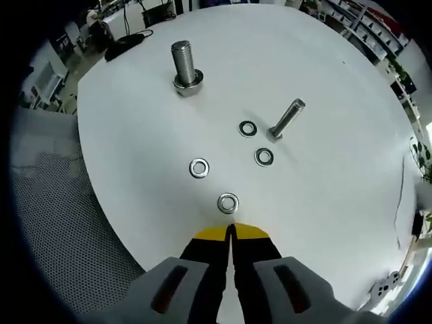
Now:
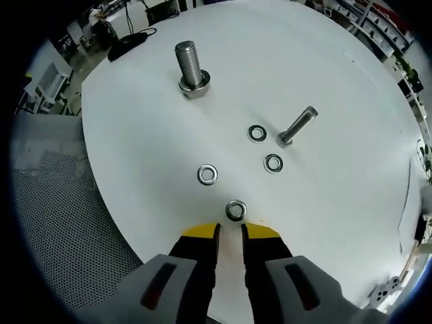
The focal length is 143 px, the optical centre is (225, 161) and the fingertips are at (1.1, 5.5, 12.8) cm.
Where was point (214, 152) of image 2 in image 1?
[206, 147]
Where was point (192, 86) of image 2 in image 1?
[186, 84]
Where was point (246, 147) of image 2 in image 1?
[237, 142]
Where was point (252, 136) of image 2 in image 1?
[243, 131]
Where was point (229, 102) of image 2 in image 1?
[220, 100]
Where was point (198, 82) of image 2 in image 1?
[191, 80]
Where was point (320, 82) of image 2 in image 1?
[310, 80]
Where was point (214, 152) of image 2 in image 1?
[206, 148]
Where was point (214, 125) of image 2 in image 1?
[206, 121]
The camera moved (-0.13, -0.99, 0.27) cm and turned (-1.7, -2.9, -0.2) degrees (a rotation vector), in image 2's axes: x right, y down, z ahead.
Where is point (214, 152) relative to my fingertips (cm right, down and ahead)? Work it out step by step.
In image 1: (206, 147)
Lens distortion: small
Corrected for the turn = (206, 147) rotated by (1.7, 2.9, 0.2) degrees = (213, 143)
Parallax in y = 143 - 152 = -9 px, too small to triangulate
Estimated depth ≈ 13.5 cm
Right of the camera = (x - centre x) * depth / focal length = (214 - 225) * 13.5 / 143 = -1.0 cm
Down from the camera = (y - centre y) * depth / focal length = (152 - 161) * 13.5 / 143 = -0.8 cm
From the fingertips = (right, down, depth) - fingertips = (-1.0, -0.8, 13.5) - (1.1, 5.5, 12.8) = (-2.1, -6.3, 0.7) cm
Between the fingers? no
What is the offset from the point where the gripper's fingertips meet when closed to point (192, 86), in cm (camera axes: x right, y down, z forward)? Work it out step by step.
In image 1: (186, 84)
Lens distortion: too large to triangulate
Estimated depth ≈ 13.5 cm
Right of the camera ≈ -3.5 cm
Down from the camera ≈ -8.0 cm
From the fingertips = (right, down, depth) - fingertips = (-3.5, -8.0, 13.5) - (1.1, 5.5, 12.8) = (-4.6, -13.5, 0.7) cm
Between the fingers? no
